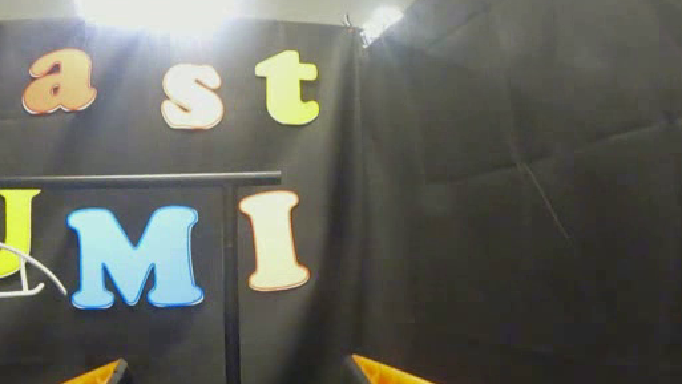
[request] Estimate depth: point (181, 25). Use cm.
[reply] It's about 117.7 centimetres away.
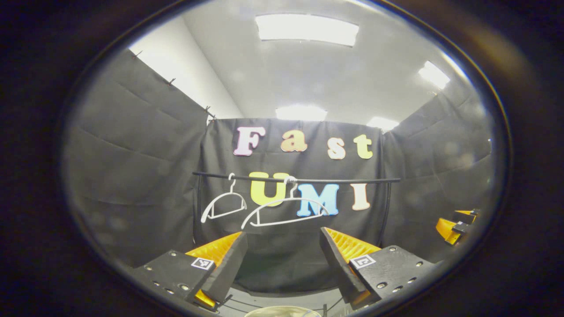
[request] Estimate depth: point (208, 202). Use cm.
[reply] It's about 111.2 centimetres away.
